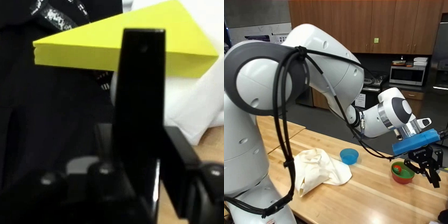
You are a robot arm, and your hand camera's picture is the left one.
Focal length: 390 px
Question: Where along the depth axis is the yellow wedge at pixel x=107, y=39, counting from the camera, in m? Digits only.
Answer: 0.356

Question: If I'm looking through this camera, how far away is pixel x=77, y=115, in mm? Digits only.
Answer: 381

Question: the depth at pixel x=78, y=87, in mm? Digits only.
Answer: 389

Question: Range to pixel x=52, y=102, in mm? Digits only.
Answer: 392

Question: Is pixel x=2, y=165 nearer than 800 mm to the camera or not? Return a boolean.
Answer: true

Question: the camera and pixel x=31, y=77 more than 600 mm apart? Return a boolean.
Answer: false

